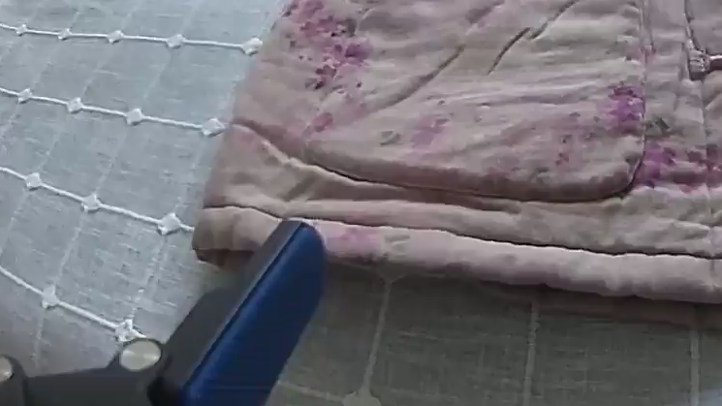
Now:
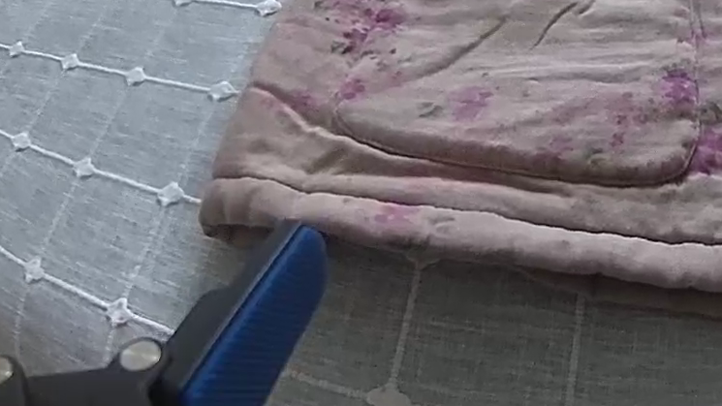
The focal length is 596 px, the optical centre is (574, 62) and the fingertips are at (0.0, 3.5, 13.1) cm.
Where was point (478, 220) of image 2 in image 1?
[430, 238]
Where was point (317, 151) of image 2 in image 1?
[292, 180]
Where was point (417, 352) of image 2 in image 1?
[387, 359]
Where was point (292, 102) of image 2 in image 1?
[270, 136]
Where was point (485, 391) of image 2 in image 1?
[447, 395]
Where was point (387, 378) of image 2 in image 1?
[361, 383]
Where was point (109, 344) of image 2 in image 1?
[113, 352]
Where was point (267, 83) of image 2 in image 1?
[248, 120]
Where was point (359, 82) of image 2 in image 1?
[328, 115]
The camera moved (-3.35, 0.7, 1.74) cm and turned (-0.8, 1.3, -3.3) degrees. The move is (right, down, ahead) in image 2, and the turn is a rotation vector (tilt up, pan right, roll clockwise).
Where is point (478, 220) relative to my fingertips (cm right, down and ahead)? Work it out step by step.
Match in image 1: (430, 238)
Lens distortion: small
Corrected for the turn = (430, 238) rotated by (0.8, -1.3, 3.3) degrees = (407, 221)
Shift in x = 407 - 478 = -71 px
Pixels from centre = 407 - 574 = -167 px
Depth = (focal length · move right - pixels from centre · move ahead) / shift = (596 · (-3.35) - (-167) · 1.74) / (-71) = (-1996.6 - (-290.58)) / (-71) = -1706.02 / (-71) = 24.0 cm
Right of the camera ≈ -4.0 cm
Down from the camera ≈ 6.6 cm
Offset = (right, down, depth) - fingertips = (-4.0, 6.6, 24.0) - (0.0, 3.5, 13.1) = (-4.0, 3.1, 10.9) cm
Is that point where the fingertips would close? no
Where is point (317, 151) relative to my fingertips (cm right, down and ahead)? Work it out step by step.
Match in image 1: (292, 180)
Lens distortion: too large to triangulate
Depth ≈ 25.7 cm
Right of the camera ≈ -12.0 cm
Down from the camera ≈ 4.1 cm
Offset = (right, down, depth) - fingertips = (-12.0, 4.1, 25.7) - (0.0, 3.5, 13.1) = (-12.0, 0.6, 12.6) cm
Is that point where the fingertips would close? no
